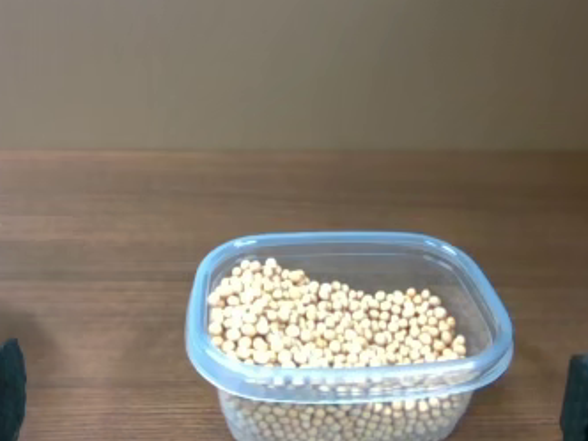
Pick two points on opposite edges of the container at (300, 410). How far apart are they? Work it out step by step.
True size ≈ 15.5 cm
Edge pixels: (186, 343), (512, 343)
Size in pixels = 512 − 186 = 326 px
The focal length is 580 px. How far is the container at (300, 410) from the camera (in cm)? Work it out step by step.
Distance = focal length × true size / size in pixels = 580 × 15.5 / 326 = 27.6 cm
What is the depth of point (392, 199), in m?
0.551
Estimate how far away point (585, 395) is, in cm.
9.3
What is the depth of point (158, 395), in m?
0.326
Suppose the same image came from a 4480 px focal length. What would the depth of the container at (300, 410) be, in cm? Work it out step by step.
Distance = focal length × true size / size in pixels = 4480 × 15.5 / 326 = 213.0 cm
